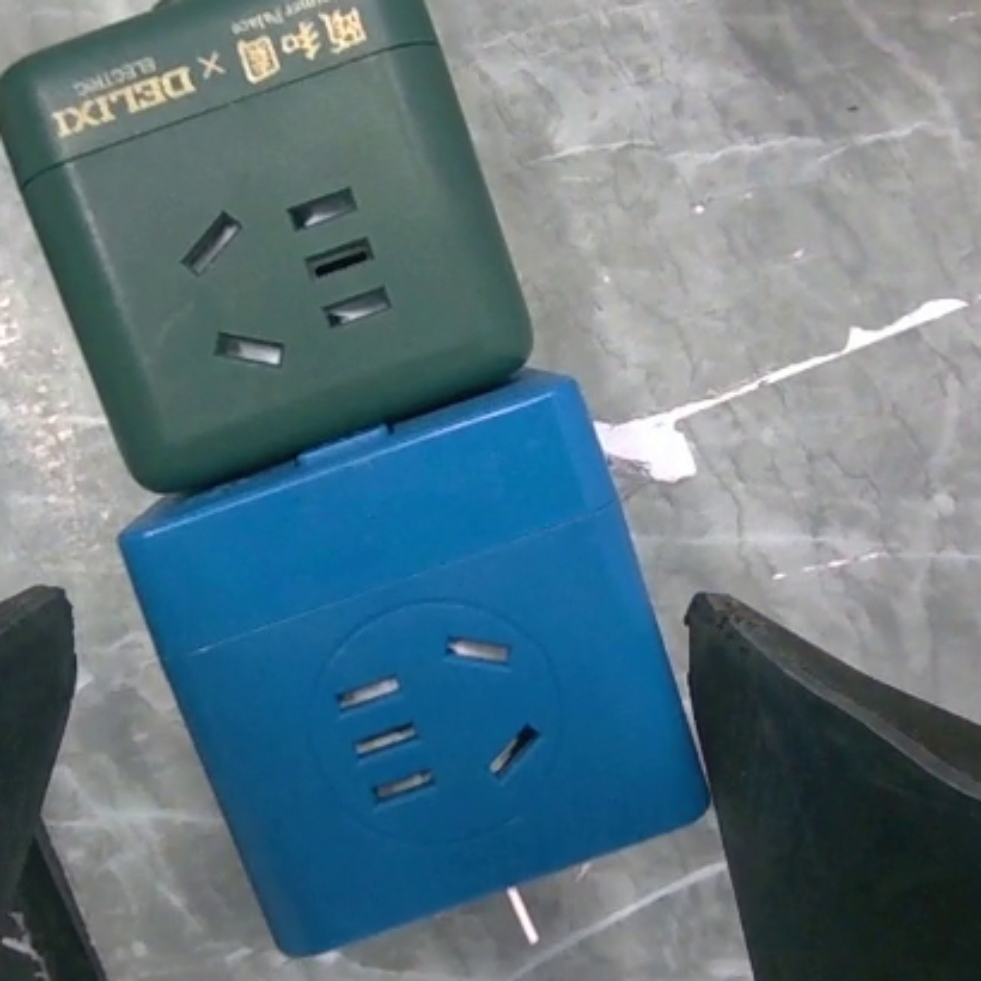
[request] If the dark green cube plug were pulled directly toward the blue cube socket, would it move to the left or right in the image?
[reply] right
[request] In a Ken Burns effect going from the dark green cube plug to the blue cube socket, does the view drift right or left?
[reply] right
